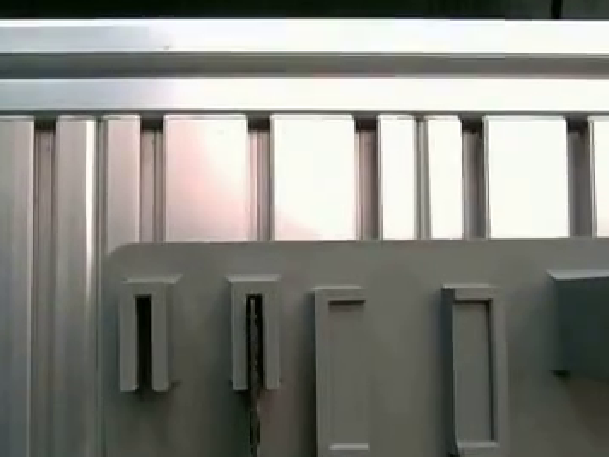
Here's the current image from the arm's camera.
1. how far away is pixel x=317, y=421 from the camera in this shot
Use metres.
0.229
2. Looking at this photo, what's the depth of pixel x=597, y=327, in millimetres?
225
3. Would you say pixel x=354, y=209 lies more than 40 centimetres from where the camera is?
no
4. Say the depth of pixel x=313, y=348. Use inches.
9.2
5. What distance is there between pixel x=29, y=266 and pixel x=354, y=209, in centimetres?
12.0
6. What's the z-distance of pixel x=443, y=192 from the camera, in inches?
10.1
